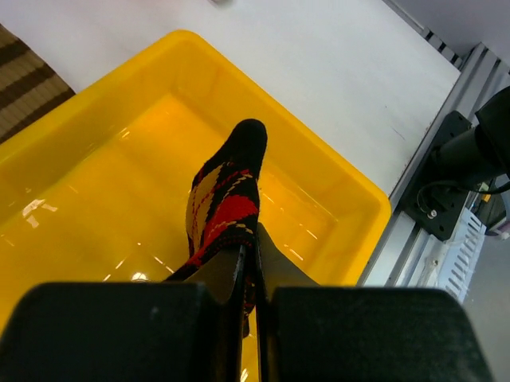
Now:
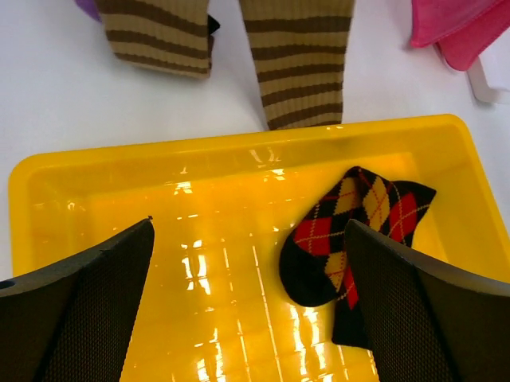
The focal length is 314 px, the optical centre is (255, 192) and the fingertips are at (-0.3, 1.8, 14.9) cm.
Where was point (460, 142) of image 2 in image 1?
[203, 53]
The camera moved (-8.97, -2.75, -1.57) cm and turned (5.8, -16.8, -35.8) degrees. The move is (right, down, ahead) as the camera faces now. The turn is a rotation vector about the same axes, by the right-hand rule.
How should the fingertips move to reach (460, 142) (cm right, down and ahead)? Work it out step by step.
In image 1: (203, 53)
Lens distortion: small
Corrected for the turn = (203, 53) rotated by (-5.8, 16.8, 35.8) degrees = (371, 108)
Shift in x = 371 - 460 = -89 px
Pixels from centre = 371 - 255 = 116 px
Depth = (focal length * move right - pixels from centre * move ahead) / shift = (314 * (-8.97) - 116 * (-1.57)) / (-89) = (-2816.58 - (-182.12)) / (-89) = -2634.46 / (-89) = 29.6 cm
Right of the camera ≈ 19.6 cm
Down from the camera ≈ -4.8 cm
From the fingertips = (right, down, depth) - fingertips = (19.6, -4.8, 29.6) - (-0.3, 1.8, 14.9) = (19.9, -6.6, 14.7) cm
Would the fingertips close on that exact spot? no
